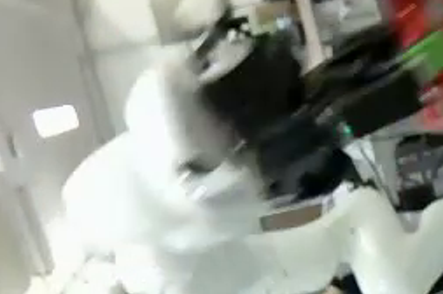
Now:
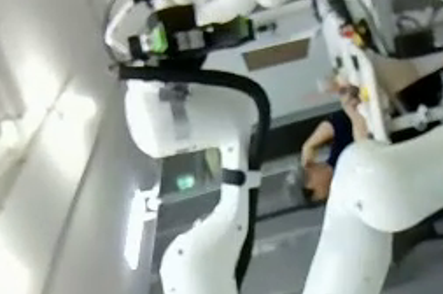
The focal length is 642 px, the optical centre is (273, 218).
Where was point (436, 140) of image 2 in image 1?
[426, 210]
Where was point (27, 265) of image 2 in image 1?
out of view
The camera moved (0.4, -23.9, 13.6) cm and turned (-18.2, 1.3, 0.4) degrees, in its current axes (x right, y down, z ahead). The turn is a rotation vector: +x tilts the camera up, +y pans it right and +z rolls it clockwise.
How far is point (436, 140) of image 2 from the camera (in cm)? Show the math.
Match in image 1: (426, 210)
Lens distortion: too large to triangulate
Estimated depth ≈ 87.7 cm
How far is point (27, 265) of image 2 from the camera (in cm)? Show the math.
Match in image 1: out of view, so can't triangulate
Estimated depth ≈ 314.8 cm
